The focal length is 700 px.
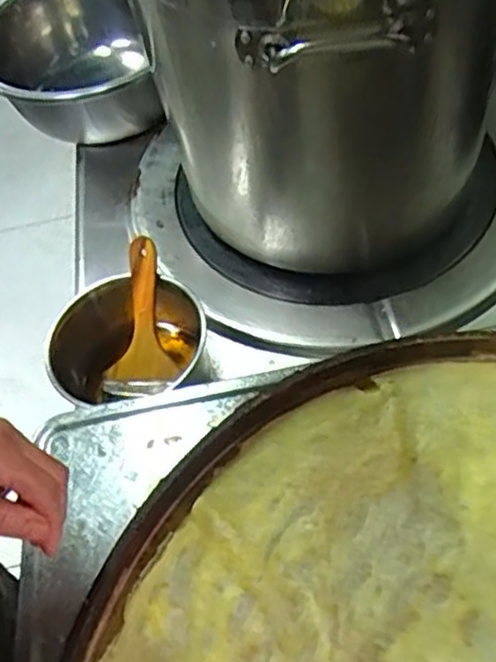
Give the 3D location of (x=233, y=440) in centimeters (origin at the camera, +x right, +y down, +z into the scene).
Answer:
(-1.0, 8.1, 53.8)

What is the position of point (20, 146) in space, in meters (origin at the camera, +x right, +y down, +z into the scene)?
(-0.601, -0.489, 1.863)

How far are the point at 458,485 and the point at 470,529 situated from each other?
0.029m

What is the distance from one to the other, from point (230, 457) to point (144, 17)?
0.419 metres

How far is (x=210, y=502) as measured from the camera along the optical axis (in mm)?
511

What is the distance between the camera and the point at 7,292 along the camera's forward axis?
169.2 cm

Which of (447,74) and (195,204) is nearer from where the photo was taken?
(447,74)

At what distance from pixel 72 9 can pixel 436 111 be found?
0.606 meters

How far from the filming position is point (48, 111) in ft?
3.281

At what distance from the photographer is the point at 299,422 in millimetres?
537

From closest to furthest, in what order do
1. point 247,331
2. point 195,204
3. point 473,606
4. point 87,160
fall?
point 473,606 → point 247,331 → point 195,204 → point 87,160

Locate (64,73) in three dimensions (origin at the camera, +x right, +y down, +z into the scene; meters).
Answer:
(-0.284, -0.399, 1.075)

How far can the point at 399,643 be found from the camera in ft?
1.474

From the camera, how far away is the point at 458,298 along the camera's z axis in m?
0.800

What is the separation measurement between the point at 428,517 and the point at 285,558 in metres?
0.100

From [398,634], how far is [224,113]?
0.456m

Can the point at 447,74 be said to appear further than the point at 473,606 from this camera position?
Yes

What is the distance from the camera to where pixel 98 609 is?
0.472 metres

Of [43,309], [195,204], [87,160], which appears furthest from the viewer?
[43,309]

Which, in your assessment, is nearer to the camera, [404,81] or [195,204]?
[404,81]

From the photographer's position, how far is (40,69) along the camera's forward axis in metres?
1.057

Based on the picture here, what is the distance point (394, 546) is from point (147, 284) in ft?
1.253

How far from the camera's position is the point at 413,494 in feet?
1.625
